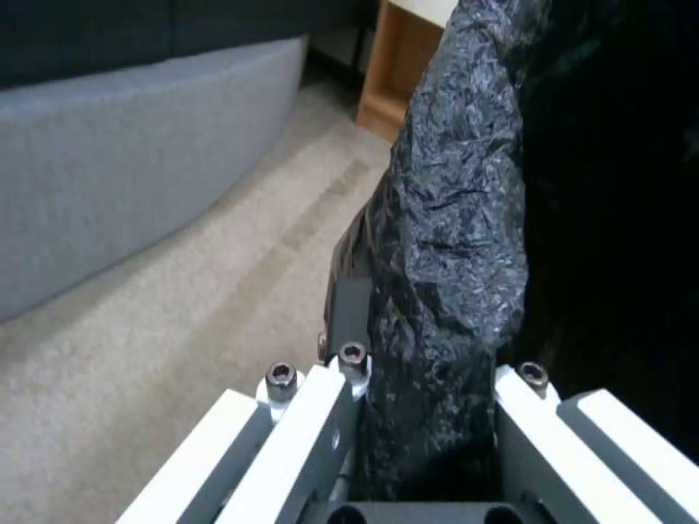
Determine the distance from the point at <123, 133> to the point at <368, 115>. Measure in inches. 31.2
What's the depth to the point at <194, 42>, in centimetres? 48.9
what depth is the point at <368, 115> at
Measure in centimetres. 109.5
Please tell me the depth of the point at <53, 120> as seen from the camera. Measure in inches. 13.2
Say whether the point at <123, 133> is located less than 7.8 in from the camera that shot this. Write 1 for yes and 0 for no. 0
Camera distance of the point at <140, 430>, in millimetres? 343
